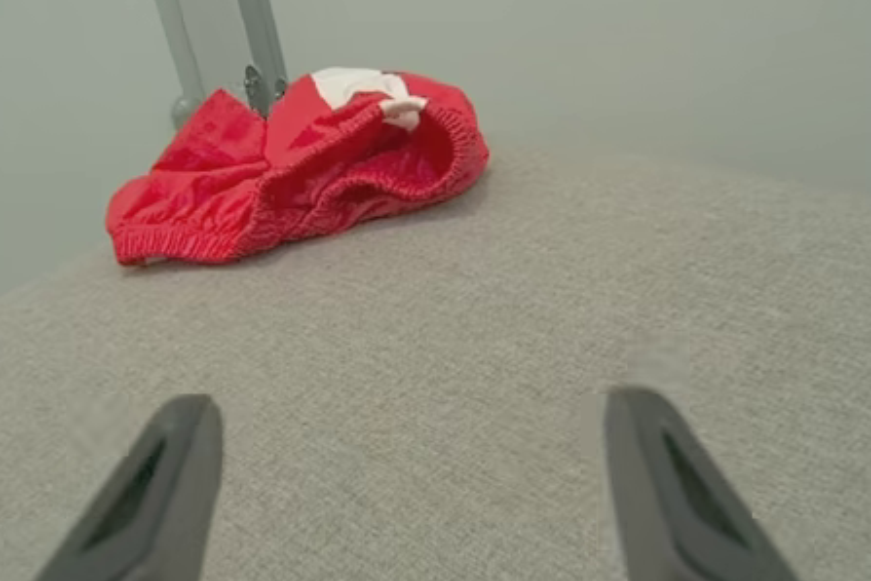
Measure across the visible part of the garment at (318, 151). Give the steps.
Actual size ≈ 18.8 cm
Edge pixels: (110, 207), (471, 110)
Size in pixels = √((471 - 110)² + (207 - 110)²) = 374 px
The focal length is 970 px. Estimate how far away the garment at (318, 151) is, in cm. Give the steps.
Distance from the camera = focal length × actual size / size in pixels = 970 × 18.8 / 374 = 48.8 cm
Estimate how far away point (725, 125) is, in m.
0.764
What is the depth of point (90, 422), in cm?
35.9
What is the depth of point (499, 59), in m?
0.905
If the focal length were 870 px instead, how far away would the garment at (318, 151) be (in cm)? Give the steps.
Distance from the camera = focal length × actual size / size in pixels = 870 × 18.8 / 374 = 43.7 cm
